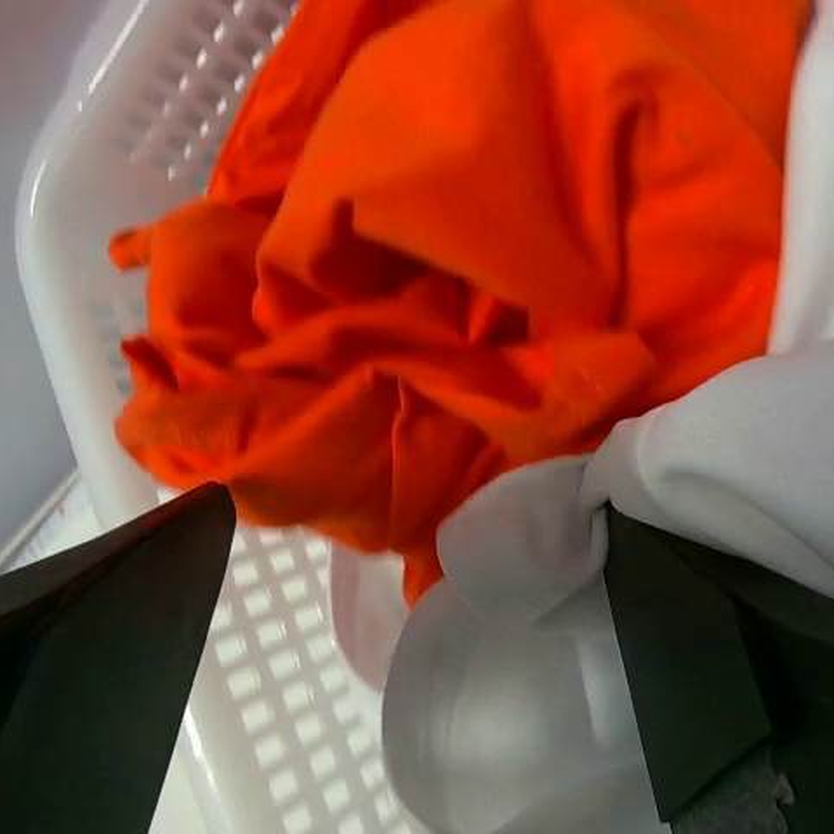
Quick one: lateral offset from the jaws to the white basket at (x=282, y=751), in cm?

I need to move sideways to line up with the white basket at (x=282, y=751), and the move is 4.0 centimetres to the left.

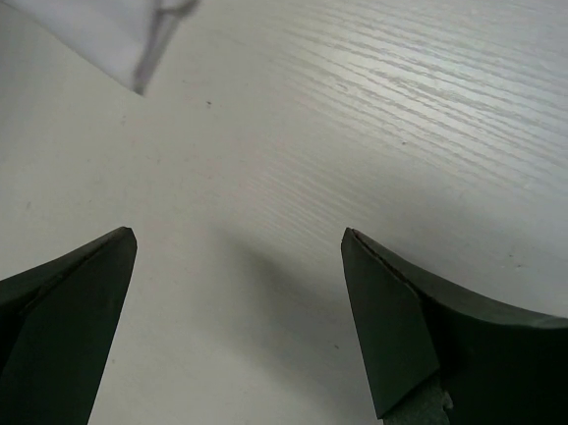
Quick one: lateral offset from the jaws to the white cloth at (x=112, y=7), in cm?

I need to move sideways to line up with the white cloth at (x=112, y=7), and the move is 9.3 centimetres to the left.

